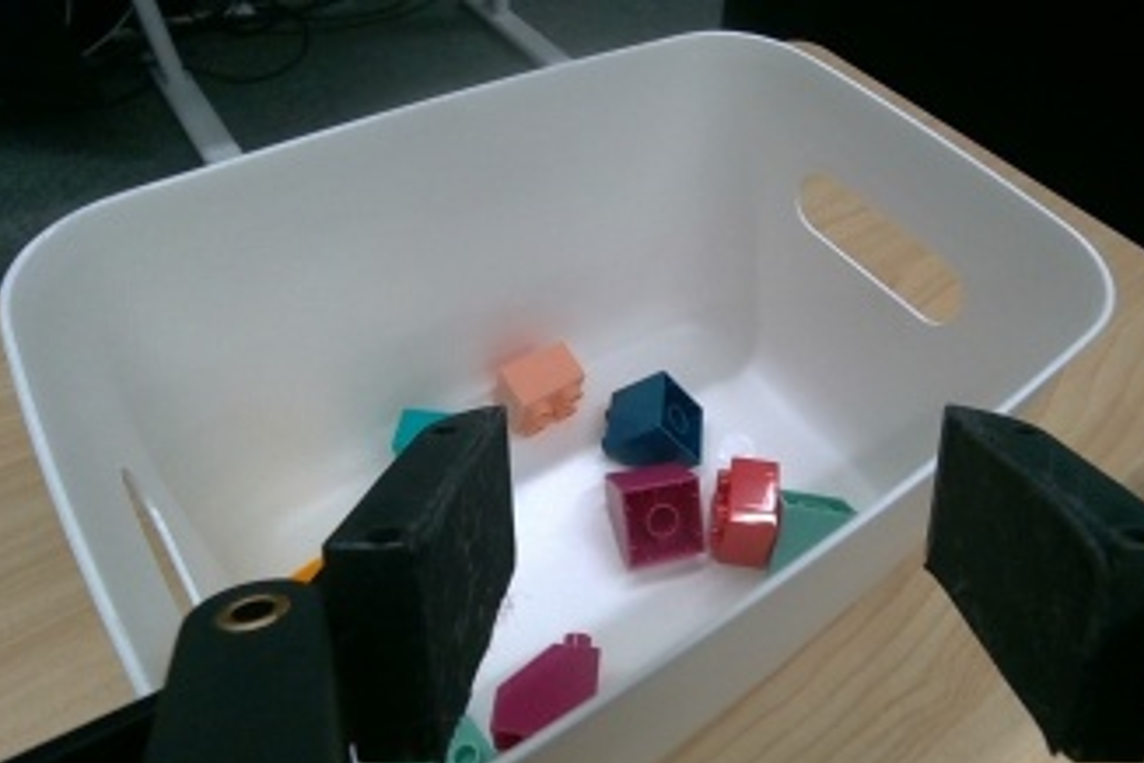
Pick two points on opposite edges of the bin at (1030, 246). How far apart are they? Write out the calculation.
Actual span ≈ 25.2 cm
Edge pixels: (94, 589), (1111, 280)
Span in pixels = sqrt((1111 - 94)^2 + (589 - 280)^2) = 1063 px
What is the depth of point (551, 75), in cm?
25.3
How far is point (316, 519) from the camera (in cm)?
29.8
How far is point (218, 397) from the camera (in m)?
0.246
